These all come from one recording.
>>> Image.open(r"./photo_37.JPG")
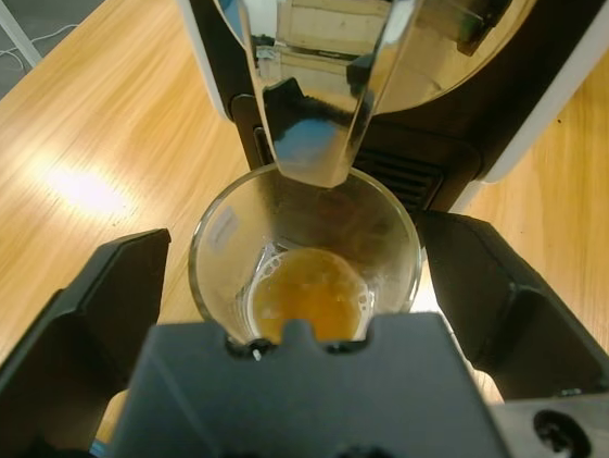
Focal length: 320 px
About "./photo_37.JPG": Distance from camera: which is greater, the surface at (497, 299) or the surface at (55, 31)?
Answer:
surface at (55, 31)
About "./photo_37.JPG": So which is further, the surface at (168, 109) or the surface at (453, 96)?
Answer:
surface at (168, 109)
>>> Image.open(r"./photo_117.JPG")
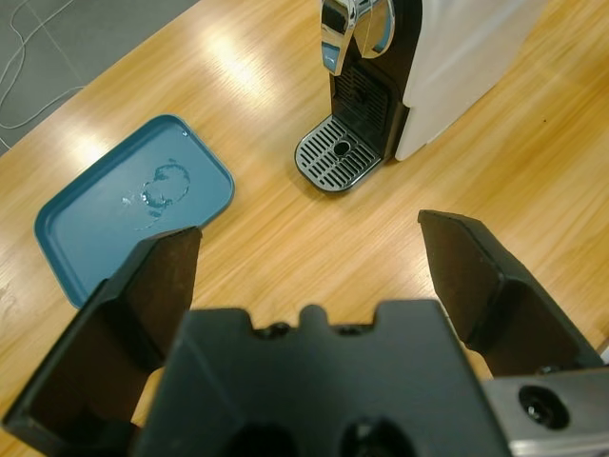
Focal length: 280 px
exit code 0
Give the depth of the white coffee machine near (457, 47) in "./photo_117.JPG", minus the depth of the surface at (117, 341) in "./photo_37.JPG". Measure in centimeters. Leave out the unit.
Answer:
12.3
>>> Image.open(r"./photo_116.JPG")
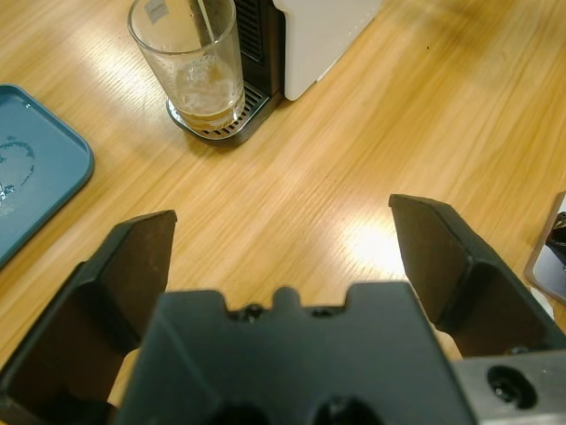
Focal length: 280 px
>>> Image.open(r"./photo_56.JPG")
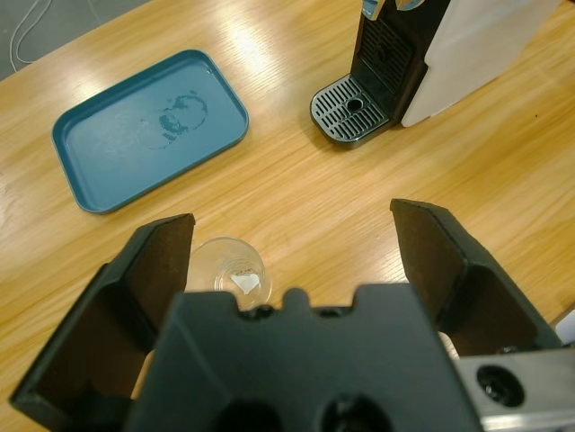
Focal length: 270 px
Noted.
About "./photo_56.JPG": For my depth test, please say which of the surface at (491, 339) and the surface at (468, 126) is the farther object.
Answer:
surface at (468, 126)
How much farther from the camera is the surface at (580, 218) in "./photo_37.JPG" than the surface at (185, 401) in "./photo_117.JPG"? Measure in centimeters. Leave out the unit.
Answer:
18.1
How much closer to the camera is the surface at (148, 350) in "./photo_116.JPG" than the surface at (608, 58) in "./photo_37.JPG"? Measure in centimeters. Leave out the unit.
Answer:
26.0
